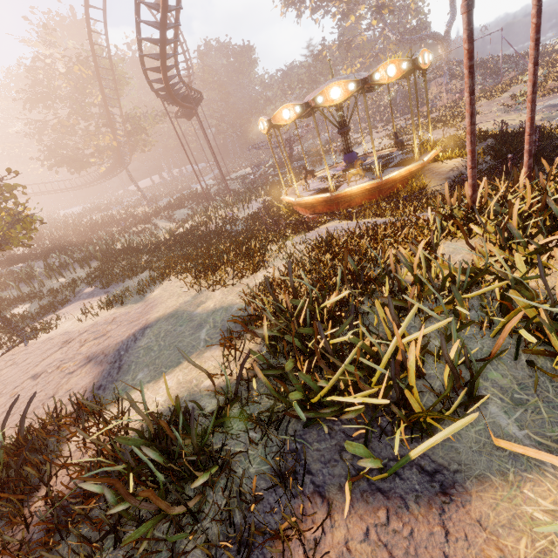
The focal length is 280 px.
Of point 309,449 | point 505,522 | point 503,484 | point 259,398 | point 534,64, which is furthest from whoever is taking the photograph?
point 534,64

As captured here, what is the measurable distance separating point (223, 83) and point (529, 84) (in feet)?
287

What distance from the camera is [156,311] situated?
7.80 metres

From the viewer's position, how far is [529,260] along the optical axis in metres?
4.14

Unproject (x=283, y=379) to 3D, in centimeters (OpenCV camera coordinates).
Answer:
(7, 148, 410)

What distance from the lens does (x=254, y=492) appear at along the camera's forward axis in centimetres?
266

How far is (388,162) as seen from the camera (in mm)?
13977

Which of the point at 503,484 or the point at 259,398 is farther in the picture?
the point at 259,398

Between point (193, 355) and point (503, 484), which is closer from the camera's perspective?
point (503, 484)

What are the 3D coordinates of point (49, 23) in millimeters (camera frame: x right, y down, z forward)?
(-50436, -56178, 61250)

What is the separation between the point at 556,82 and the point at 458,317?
33808 millimetres

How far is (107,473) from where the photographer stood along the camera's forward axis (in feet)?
12.0

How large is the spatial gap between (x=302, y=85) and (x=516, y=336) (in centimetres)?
9416

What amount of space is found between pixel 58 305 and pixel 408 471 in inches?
526

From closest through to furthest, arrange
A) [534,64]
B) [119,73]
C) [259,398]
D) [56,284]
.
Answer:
[259,398], [534,64], [56,284], [119,73]

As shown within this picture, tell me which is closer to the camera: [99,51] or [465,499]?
[465,499]

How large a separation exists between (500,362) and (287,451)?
2.66m

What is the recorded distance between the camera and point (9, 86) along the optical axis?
52.0 m

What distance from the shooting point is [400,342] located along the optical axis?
2.73 metres

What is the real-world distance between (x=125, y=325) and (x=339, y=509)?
7.10 meters

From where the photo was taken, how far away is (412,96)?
46.1 m

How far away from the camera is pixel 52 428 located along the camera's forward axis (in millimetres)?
4938

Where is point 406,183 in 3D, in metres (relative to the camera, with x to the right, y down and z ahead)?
(5.54, -4.14, 12.10)
